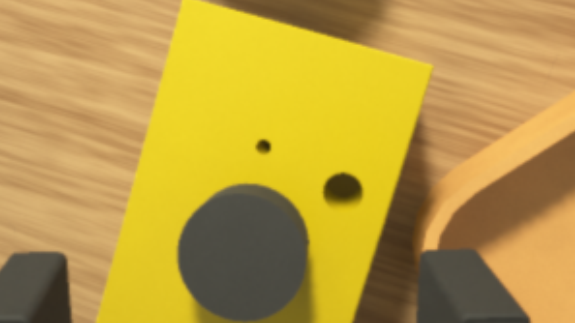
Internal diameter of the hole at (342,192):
12 mm
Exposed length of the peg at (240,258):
17 mm
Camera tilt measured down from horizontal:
81 deg
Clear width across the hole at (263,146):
5 mm
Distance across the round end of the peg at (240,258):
37 mm
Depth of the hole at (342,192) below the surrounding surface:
24 mm
